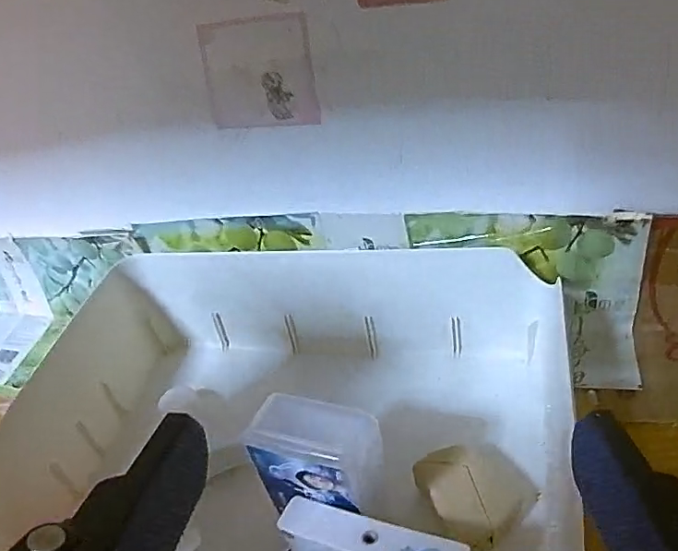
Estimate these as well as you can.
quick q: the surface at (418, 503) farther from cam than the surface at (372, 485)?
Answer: yep
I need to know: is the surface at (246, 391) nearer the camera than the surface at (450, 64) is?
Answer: nope
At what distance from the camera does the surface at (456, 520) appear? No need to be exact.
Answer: Its depth is about 27 cm.
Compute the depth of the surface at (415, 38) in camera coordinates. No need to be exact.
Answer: Roughly 29 cm.
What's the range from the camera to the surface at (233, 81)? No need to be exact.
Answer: That's 33 cm.
